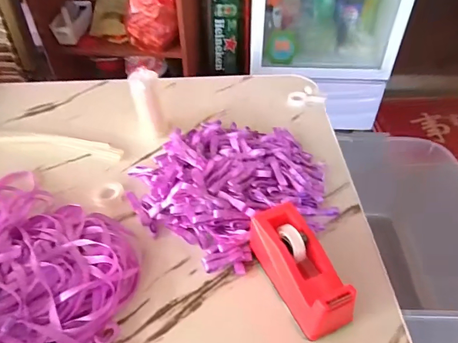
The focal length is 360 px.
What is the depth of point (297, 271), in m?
0.390
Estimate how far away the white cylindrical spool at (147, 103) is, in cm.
62.2
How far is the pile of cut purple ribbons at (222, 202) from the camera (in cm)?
54.4
